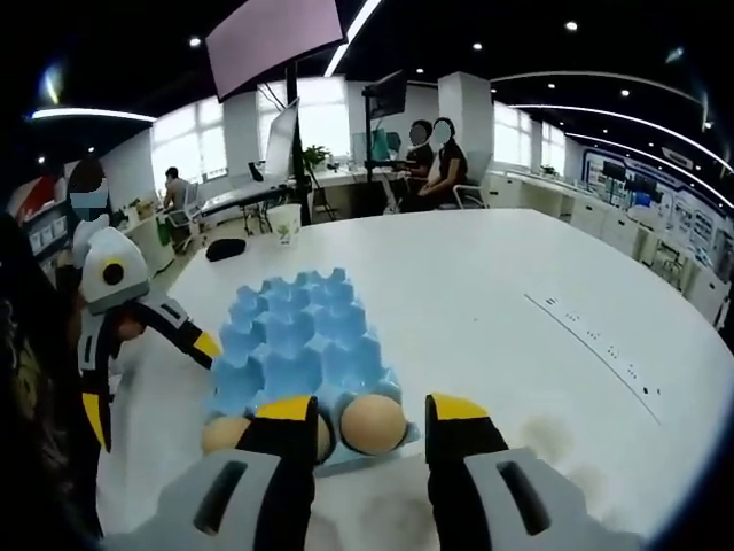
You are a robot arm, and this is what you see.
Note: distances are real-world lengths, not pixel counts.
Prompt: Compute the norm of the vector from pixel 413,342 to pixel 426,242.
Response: around 28.9 centimeters

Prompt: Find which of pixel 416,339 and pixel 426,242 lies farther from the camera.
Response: pixel 426,242

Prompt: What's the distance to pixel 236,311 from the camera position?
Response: around 24.2 centimeters

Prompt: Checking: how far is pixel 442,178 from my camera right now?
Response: around 201.7 centimeters

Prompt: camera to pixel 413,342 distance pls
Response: around 23.9 centimeters

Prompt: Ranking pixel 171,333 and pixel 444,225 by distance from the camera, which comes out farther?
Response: pixel 444,225

